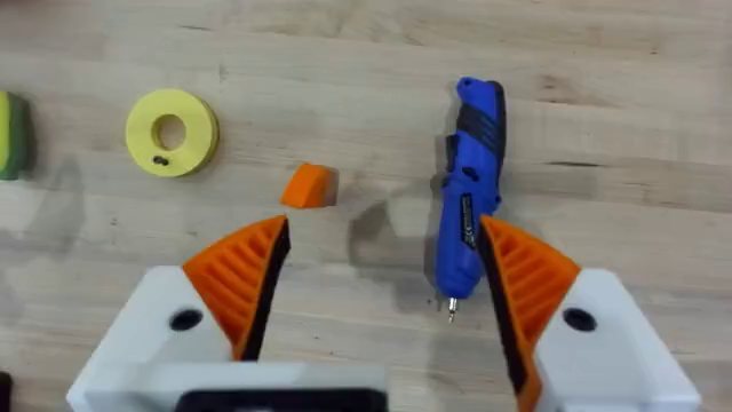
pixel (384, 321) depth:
16.4 inches
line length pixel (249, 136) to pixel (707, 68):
17.5 inches
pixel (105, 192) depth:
17.1 inches
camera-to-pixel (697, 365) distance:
15.6 inches
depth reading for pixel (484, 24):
16.1 inches
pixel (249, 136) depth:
16.7 inches
